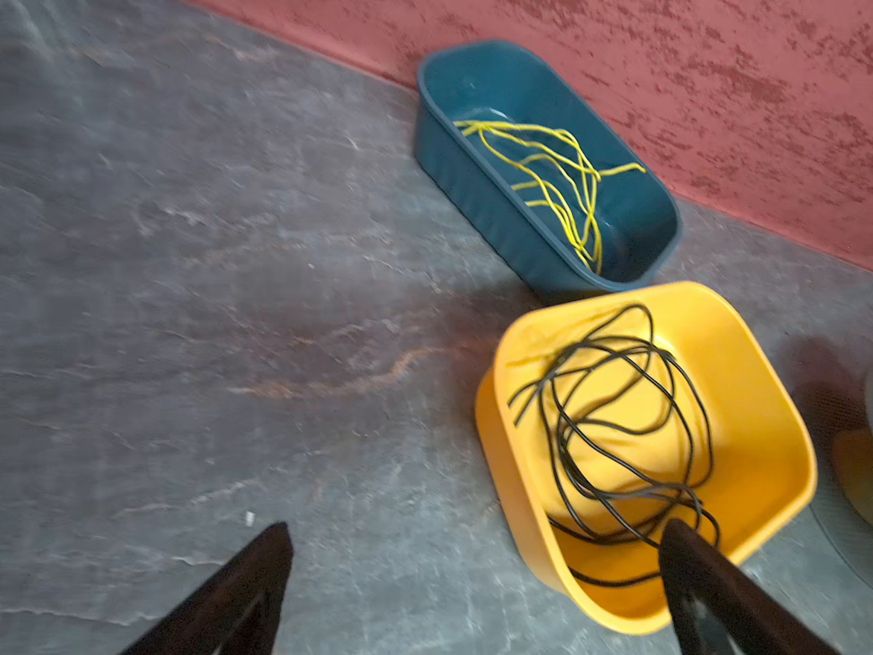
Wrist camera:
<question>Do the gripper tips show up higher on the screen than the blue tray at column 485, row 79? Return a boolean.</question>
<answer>false</answer>
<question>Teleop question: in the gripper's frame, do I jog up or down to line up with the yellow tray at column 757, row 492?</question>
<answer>down</answer>
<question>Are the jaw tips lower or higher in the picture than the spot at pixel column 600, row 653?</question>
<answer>higher</answer>
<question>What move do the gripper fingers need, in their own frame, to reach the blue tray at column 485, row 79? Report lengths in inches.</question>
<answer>right: 0.6 in, up: 5.1 in, forward: 14.8 in</answer>
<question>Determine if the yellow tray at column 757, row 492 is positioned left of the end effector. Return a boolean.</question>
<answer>false</answer>
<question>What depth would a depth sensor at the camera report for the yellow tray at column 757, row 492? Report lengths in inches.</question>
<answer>10.1 in</answer>
